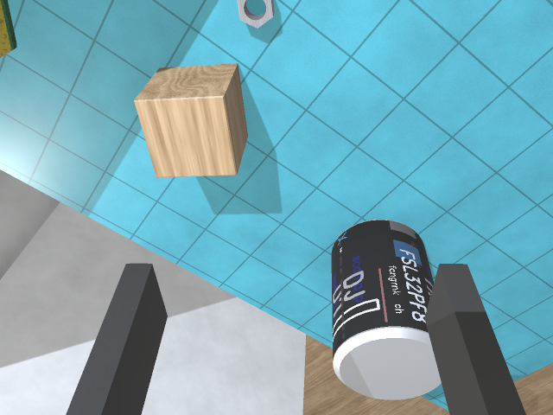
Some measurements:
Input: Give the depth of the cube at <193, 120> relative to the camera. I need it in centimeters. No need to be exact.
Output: roughly 26 cm
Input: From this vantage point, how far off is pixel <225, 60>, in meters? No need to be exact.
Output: roughly 0.29 m
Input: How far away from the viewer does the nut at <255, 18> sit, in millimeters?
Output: roughly 267 mm
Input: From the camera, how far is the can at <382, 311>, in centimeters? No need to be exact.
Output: roughly 28 cm
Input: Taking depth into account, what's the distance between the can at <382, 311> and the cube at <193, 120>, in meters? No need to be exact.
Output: roughly 0.16 m
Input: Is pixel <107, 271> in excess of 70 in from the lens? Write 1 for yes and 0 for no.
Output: 0
